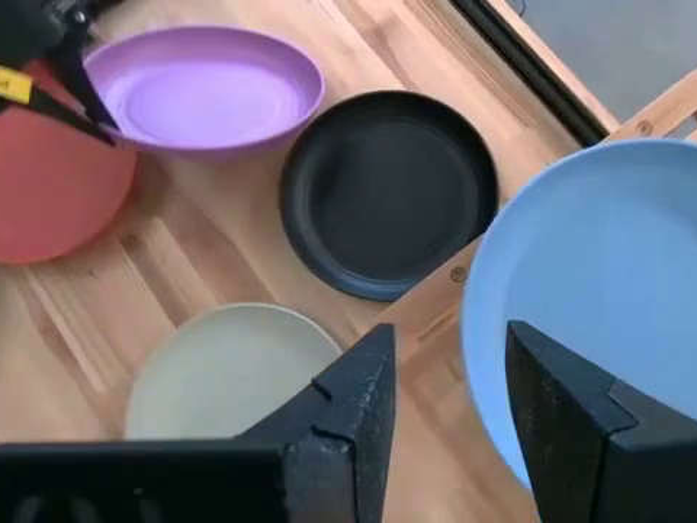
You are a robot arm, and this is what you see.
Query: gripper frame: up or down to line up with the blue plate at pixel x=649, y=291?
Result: down
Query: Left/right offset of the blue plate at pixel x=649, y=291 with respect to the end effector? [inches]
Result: 4.7 inches right
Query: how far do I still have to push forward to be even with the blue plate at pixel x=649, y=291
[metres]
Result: 0.137 metres
